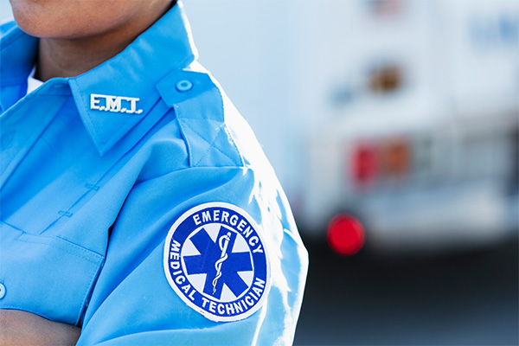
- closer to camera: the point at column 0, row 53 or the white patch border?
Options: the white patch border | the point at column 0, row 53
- the white patch border
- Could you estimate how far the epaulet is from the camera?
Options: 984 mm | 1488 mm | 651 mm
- 984 mm
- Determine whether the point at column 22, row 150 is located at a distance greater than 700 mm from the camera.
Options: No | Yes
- Yes
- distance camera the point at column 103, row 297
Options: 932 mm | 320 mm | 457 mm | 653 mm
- 932 mm
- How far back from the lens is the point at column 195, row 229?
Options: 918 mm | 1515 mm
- 918 mm
